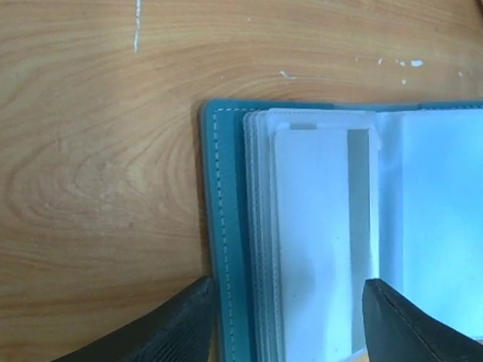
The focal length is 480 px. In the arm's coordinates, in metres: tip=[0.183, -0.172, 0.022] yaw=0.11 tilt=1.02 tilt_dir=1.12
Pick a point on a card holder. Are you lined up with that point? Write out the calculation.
Card holder: at (441, 162)
Where the gripper would land, going straight down: (278, 284)
Offset right in the image ≈ 0.073 m
Offset up in the image ≈ 0.042 m
Image right, in the arm's axes = (cos(yaw), sin(yaw)) = (cos(0.11), sin(0.11)) = (0.994, 0.110)
Image up, in the arm's axes = (-sin(yaw), cos(yaw)) = (-0.110, 0.994)
Move = offset right × image right + offset up × image up = 0.073 × (0.994, 0.110) + 0.042 × (-0.110, 0.994) = (0.068, 0.050) m
New position = tip + move = (0.183, -0.172) + (0.068, 0.050) = (0.251, -0.122) m
Length of the move = √(0.068² + 0.050²) = 0.084 m
Lined up (within 0.02 m)? 0.084 ≥ 0.02, so no
